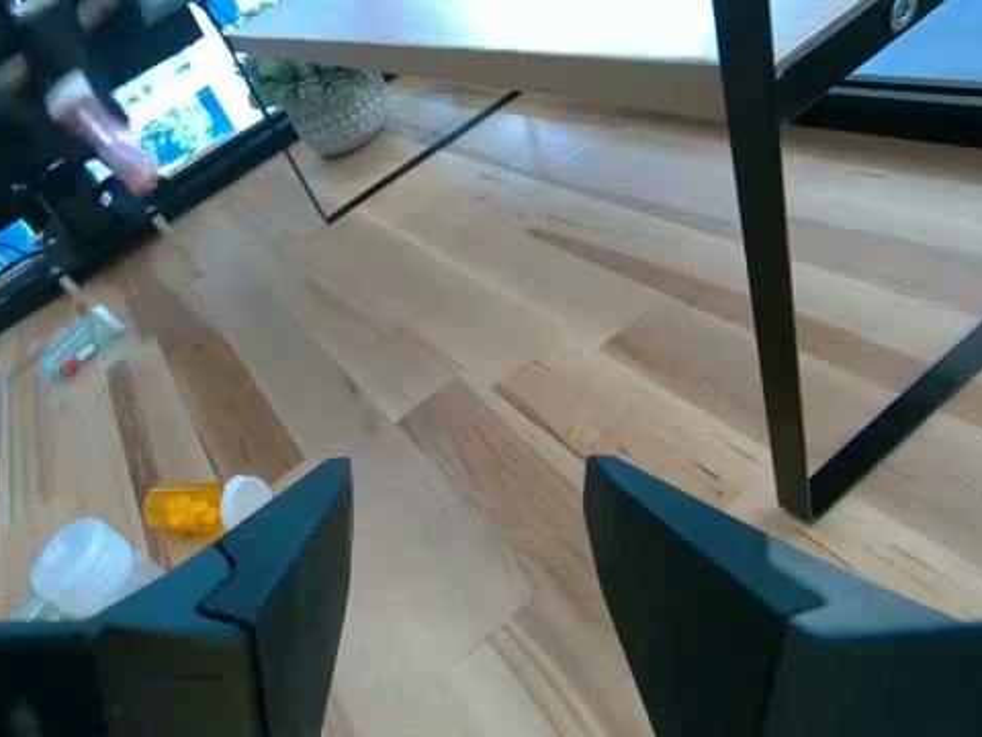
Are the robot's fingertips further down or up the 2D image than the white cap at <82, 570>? up
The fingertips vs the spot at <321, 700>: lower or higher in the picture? higher
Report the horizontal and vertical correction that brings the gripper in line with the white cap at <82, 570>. left 6 inches / down 5 inches
